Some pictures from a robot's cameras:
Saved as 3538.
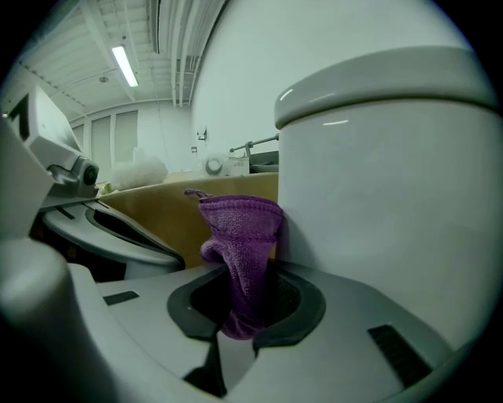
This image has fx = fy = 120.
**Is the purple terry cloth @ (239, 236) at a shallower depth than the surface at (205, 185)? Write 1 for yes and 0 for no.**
1

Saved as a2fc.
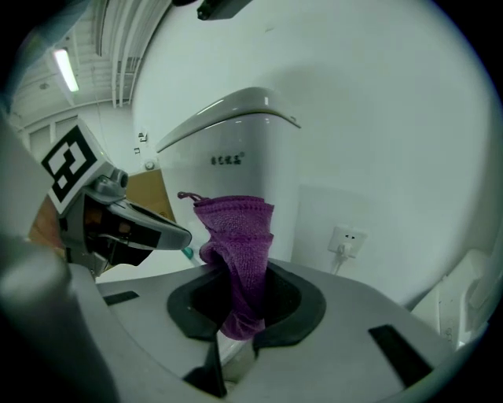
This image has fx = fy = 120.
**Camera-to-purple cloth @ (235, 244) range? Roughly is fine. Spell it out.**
Seventy-eight millimetres

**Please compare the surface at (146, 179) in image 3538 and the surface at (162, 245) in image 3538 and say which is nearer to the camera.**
The surface at (162, 245) in image 3538

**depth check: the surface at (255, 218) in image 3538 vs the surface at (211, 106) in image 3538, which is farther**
The surface at (211, 106) in image 3538

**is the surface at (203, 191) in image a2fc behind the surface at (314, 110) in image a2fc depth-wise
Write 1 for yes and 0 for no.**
0

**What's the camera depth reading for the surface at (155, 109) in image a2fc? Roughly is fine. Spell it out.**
Seven hundred fifty-eight millimetres

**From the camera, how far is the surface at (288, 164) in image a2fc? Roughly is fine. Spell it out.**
One hundred twenty-six millimetres

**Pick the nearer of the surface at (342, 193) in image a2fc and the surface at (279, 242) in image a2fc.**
The surface at (279, 242) in image a2fc

